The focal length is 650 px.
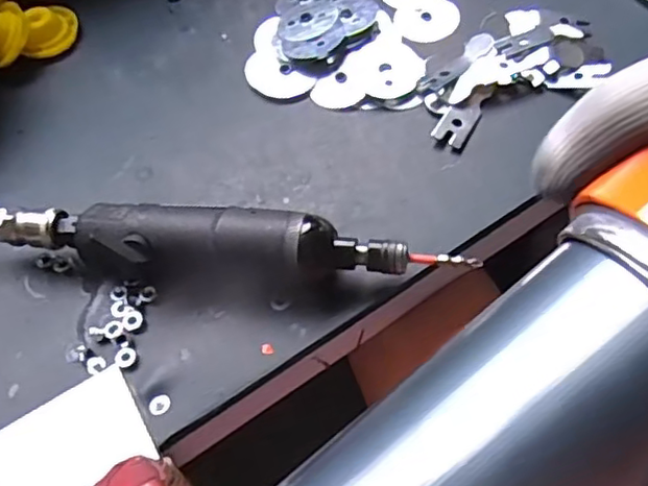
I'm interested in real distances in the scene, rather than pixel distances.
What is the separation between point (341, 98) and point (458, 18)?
0.365 ft

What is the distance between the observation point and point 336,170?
414mm

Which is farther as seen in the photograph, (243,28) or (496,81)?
(243,28)

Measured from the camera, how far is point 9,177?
1.444 ft

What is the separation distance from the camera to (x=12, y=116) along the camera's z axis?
18.51 inches

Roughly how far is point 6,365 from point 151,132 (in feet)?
0.56

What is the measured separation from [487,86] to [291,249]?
0.598 ft

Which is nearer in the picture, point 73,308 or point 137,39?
point 73,308

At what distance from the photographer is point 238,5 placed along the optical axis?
507mm

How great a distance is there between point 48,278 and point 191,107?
0.15m

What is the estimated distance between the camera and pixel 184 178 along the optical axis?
0.43m

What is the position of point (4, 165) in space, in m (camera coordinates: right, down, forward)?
(-0.207, -0.051, 0.449)

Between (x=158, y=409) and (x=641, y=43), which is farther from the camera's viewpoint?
(x=641, y=43)

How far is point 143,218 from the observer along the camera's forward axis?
0.36 meters

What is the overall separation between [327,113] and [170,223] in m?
0.14

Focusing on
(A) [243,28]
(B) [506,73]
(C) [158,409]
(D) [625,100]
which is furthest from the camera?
(A) [243,28]

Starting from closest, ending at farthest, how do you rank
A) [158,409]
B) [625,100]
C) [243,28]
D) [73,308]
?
[625,100]
[158,409]
[73,308]
[243,28]

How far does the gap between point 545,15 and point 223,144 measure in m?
0.25

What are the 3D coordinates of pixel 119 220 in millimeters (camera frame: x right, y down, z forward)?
(-108, -12, 359)

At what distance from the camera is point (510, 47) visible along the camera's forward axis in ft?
1.42

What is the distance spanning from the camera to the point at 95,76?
0.48 meters

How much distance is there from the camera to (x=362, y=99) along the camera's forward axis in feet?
1.43

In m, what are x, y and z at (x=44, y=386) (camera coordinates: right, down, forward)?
(-0.147, 0.076, 0.362)
